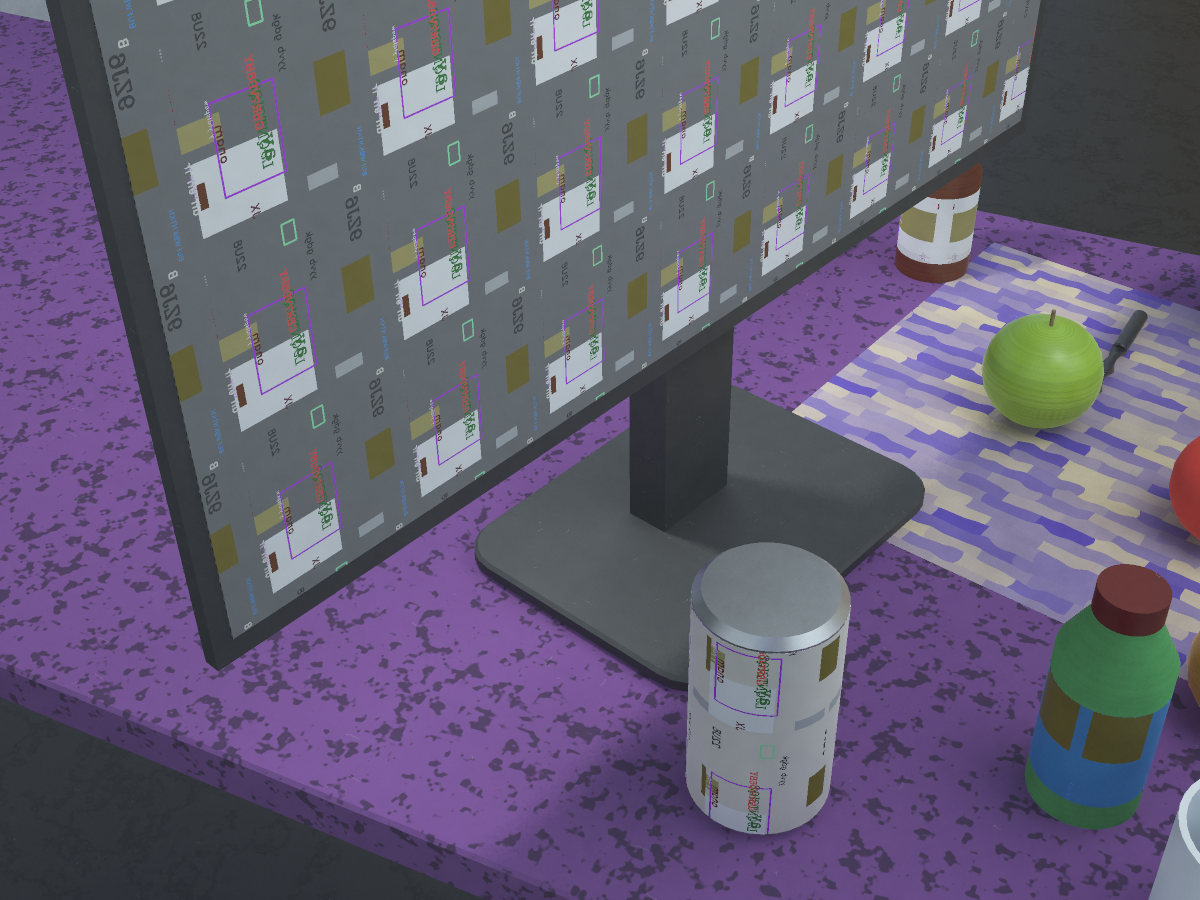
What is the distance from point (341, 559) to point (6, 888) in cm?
113.5

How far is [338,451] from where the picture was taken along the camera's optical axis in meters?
0.591

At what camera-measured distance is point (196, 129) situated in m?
0.480

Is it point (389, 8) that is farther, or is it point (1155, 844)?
point (1155, 844)

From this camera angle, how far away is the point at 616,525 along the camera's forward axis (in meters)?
0.836

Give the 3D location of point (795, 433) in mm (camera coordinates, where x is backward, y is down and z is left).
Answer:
(-901, -10, -116)

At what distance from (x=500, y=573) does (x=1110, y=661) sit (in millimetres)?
320

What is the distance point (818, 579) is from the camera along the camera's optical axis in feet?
2.078

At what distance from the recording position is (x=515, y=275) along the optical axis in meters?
0.629

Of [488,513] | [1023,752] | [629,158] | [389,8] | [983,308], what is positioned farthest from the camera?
[983,308]

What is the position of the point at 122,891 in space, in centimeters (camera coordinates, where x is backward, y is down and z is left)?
(-154.9, 44.9, 48.6)

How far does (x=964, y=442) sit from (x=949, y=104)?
197 millimetres

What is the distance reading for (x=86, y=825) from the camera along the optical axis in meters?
1.616

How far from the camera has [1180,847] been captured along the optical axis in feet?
1.918

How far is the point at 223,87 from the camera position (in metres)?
0.481

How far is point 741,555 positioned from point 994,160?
233.2cm

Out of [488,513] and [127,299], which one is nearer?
[127,299]

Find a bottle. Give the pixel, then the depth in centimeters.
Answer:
(1104,702), 63.4 centimeters

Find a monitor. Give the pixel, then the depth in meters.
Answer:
[507,274], 0.625 meters
